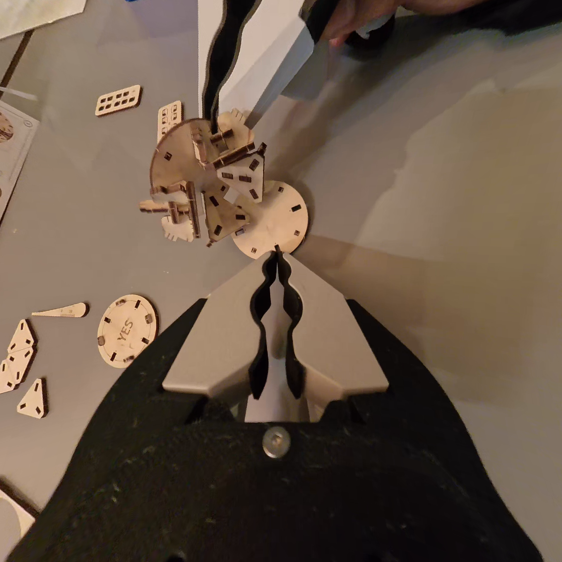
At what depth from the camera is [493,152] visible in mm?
136

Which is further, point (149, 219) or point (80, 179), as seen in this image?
point (80, 179)

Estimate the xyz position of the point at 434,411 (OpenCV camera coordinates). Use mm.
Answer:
(39, 33, 60)

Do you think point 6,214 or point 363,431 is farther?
point 6,214

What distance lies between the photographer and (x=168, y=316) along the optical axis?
0.17 m

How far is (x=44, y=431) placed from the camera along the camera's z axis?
0.18 m

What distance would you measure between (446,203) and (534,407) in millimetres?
108

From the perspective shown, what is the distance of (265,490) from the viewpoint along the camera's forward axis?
0.04 meters

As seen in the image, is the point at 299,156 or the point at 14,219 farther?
the point at 14,219

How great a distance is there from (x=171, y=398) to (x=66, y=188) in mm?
279

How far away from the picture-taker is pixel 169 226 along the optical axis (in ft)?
0.38

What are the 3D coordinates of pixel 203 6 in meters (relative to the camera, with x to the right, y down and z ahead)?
(-0.034, -0.121, 0.104)

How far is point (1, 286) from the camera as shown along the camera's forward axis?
0.23 m

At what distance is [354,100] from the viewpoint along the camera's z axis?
16.8 cm

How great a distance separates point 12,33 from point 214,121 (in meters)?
0.50

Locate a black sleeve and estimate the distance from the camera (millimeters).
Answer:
[501, 15], 142 millimeters

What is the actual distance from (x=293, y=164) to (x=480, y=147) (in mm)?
112

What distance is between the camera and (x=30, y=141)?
0.873 feet
